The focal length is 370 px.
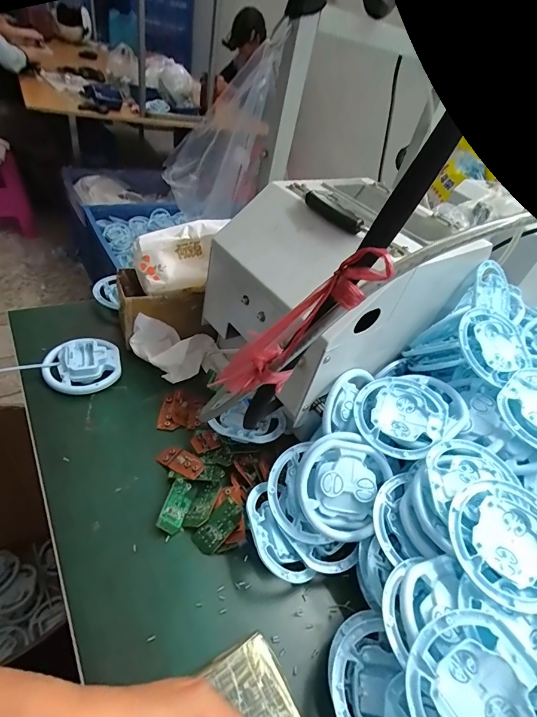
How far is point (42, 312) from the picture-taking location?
0.603 meters

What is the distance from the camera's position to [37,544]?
3.275 ft

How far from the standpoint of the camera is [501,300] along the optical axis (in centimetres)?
52.3

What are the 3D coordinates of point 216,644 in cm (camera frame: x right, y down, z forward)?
(-4.8, 26.3, 34.4)

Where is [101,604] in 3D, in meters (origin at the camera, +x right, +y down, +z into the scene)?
(-0.156, 0.229, 0.350)

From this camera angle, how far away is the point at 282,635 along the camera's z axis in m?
0.362

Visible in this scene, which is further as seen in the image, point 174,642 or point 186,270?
point 186,270

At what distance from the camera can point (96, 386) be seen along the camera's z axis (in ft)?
1.699

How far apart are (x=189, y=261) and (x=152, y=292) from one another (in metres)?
0.068

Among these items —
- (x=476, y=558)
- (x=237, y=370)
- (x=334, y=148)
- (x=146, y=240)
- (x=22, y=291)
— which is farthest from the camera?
(x=22, y=291)

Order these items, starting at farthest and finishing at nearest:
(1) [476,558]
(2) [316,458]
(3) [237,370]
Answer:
(2) [316,458] > (1) [476,558] > (3) [237,370]

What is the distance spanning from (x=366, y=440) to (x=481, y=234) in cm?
26.5

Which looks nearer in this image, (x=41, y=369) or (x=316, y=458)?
(x=316, y=458)

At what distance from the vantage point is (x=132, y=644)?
33.2 centimetres

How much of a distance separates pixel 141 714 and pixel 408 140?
35.98 inches

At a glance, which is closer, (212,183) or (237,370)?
(237,370)

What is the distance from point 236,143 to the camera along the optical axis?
24.15 inches

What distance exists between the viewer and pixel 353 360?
44.5cm

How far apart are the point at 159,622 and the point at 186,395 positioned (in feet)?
0.886

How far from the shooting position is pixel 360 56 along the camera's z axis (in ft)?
1.899

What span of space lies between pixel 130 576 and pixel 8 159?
5.718ft

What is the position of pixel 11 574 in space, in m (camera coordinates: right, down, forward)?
(-0.611, 0.514, 0.891)

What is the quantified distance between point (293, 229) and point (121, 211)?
4.554ft
